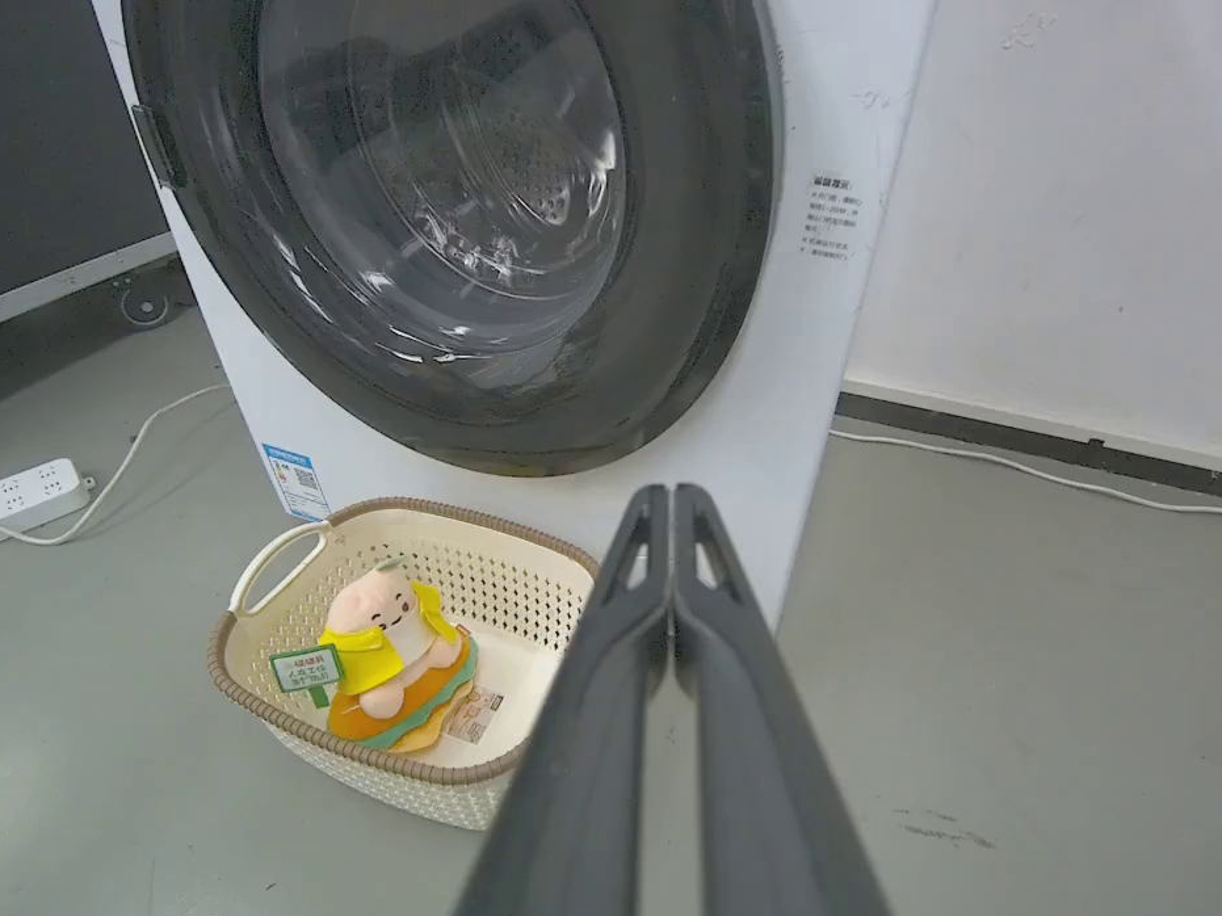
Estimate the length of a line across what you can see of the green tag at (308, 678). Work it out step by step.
Actual size ≈ 4.9 cm
Endpoints: (279, 684), (340, 673)
Size in the image = √((340 − 279)² + (684 − 673)²) = 62 px
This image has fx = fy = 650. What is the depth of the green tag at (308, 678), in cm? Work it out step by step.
Distance from the camera = focal length × actual size ÷ size in the image = 650 × 4.9 ÷ 62 = 51.4 cm
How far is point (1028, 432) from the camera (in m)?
0.979
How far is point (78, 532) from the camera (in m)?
0.815
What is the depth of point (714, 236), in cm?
36.8
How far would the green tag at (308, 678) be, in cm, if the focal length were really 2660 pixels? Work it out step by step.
Distance from the camera = focal length × actual size ÷ size in the image = 2660 × 4.9 ÷ 62 = 210.2 cm
